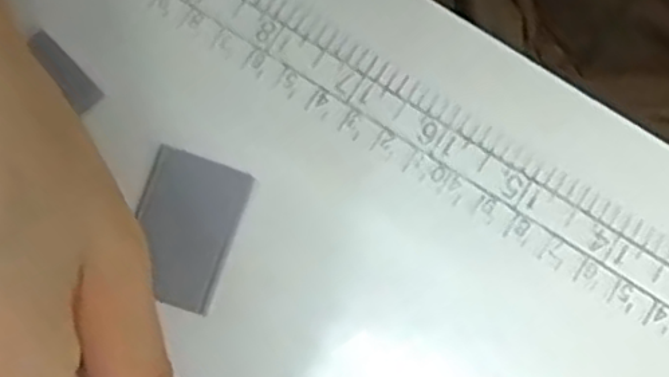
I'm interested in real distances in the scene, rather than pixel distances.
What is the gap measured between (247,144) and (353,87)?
32 millimetres

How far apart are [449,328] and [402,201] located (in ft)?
0.112

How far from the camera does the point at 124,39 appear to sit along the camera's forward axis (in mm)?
218

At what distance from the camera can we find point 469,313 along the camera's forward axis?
21.0 centimetres

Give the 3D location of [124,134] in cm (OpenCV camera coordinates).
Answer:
(-5.5, -1.4, 21.4)

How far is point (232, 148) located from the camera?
0.215 meters

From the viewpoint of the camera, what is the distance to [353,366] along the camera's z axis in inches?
8.15

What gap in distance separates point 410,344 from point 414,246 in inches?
0.98

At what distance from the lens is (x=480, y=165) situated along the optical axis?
21.5 cm

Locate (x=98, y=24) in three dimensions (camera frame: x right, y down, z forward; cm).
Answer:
(-6.3, -4.4, 21.8)

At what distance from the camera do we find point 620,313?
209mm

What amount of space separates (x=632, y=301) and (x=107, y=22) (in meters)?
0.155

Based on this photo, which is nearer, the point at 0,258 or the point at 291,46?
the point at 0,258

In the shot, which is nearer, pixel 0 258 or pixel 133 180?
pixel 0 258

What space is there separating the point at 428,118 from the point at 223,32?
0.196 ft

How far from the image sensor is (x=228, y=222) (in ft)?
0.695

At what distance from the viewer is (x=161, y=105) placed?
21.6cm

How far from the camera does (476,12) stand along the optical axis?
0.465 metres

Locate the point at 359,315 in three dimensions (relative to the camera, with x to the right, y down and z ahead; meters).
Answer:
(0.006, 0.032, 0.209)

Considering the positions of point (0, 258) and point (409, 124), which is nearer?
point (0, 258)

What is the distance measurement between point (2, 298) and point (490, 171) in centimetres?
12.3
